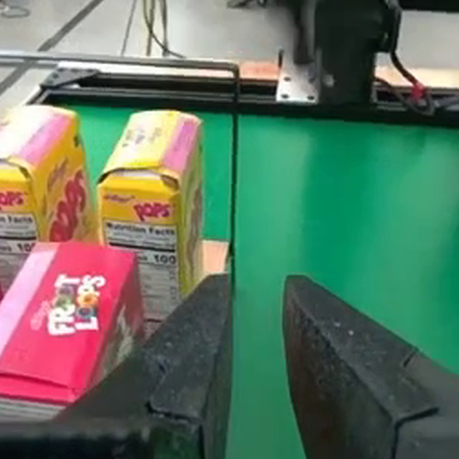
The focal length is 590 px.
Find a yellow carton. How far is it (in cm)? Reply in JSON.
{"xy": [152, 179], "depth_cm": 27.3}
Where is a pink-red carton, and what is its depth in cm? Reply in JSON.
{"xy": [62, 330], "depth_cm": 19.4}
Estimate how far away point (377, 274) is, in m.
0.464
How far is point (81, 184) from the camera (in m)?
0.348
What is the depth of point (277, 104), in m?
0.694
